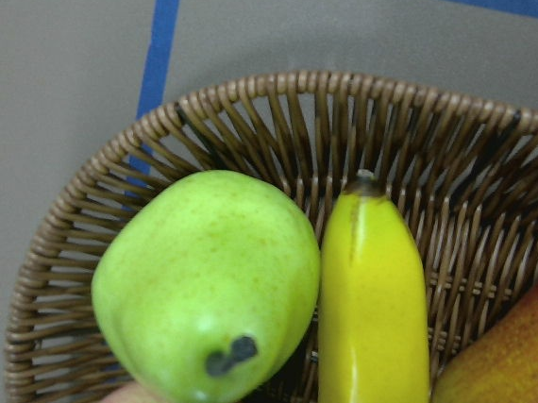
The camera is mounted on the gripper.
<question>For a 5 centimetres opening, is the green pear narrow enough?</question>
<answer>No</answer>
<question>I want to know how far the green pear at pixel (208,285) is from the red-and-yellow fruit at pixel (529,342).</question>
<answer>9.7 centimetres or so.</answer>
<question>How far from the camera would you say the red-and-yellow fruit is?</question>
<answer>Somewhere near 13.1 centimetres.</answer>
